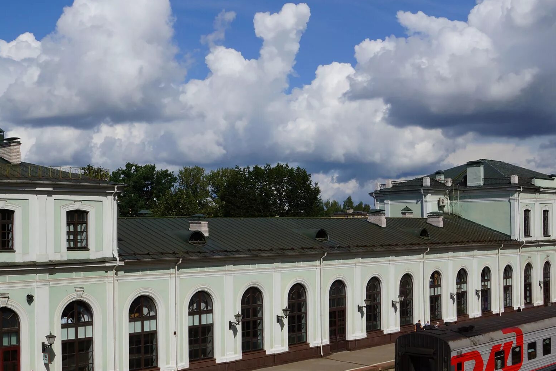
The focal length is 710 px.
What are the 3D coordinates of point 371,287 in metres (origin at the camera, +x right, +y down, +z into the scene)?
(5.20, 5.68, 39.44)

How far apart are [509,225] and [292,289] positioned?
73.7 ft

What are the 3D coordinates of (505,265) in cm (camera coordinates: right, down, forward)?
(1556, 550, 4895)

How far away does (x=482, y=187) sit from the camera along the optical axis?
52.9 metres

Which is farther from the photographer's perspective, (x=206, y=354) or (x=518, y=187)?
(x=518, y=187)

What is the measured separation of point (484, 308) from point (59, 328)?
30056 mm

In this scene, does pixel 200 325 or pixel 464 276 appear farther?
pixel 464 276

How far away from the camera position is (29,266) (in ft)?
84.9

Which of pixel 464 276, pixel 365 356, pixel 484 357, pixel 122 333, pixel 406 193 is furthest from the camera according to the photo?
pixel 406 193

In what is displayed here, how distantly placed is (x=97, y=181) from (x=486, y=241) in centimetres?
2812

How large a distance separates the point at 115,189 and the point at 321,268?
485 inches

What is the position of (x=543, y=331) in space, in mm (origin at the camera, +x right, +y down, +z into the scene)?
(9990, 5521, 26918)

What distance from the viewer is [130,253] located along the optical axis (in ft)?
96.2

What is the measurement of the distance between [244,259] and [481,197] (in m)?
26.5

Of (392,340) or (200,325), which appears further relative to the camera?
(392,340)

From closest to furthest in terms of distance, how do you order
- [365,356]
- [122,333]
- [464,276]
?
1. [122,333]
2. [365,356]
3. [464,276]

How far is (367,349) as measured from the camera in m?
38.3

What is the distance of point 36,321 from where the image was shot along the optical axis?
26.2 m

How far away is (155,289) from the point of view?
29.8m

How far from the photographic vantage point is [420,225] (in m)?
47.4

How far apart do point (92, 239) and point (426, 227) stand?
23.9 meters

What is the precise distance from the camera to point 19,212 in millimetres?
26205

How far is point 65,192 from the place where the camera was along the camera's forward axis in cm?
2739
